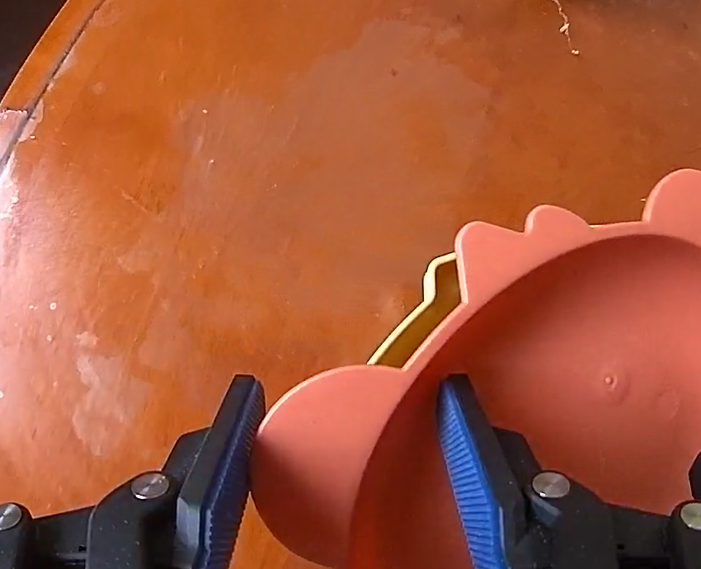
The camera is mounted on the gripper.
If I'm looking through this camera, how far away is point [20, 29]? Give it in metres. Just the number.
0.460

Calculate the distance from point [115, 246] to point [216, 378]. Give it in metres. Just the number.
0.055

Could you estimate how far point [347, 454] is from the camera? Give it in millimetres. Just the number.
104

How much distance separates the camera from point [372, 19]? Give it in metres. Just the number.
0.184

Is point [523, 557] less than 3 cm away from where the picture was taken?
No

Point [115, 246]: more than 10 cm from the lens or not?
Yes

